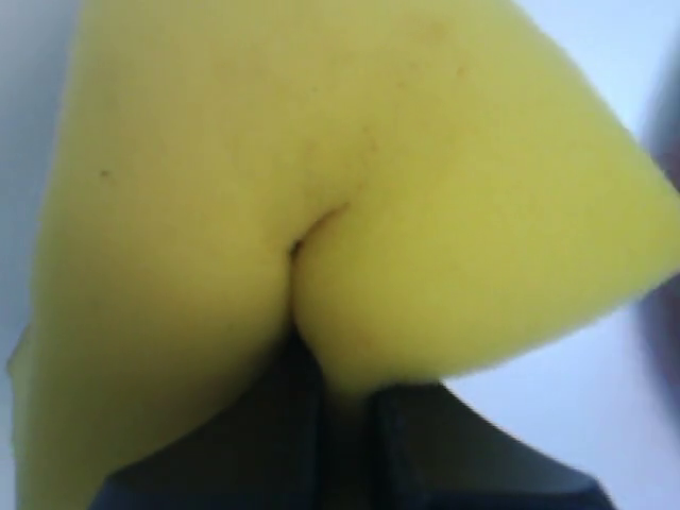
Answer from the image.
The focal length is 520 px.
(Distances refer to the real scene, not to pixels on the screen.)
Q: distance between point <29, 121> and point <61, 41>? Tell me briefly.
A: I'd say 22 mm.
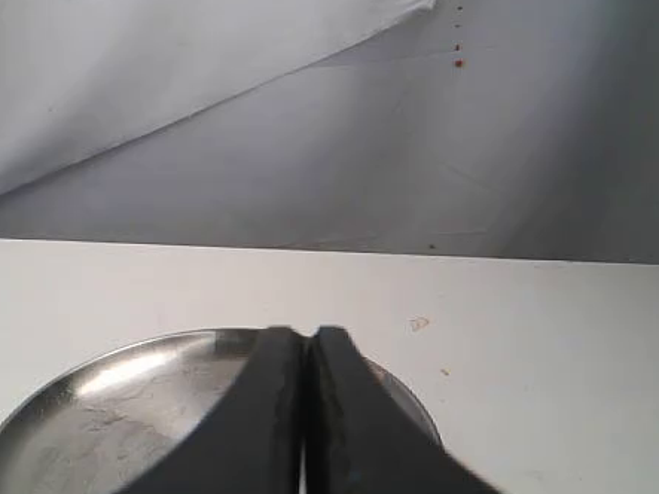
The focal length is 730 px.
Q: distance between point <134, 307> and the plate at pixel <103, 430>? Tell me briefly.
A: I'd say 164 mm.
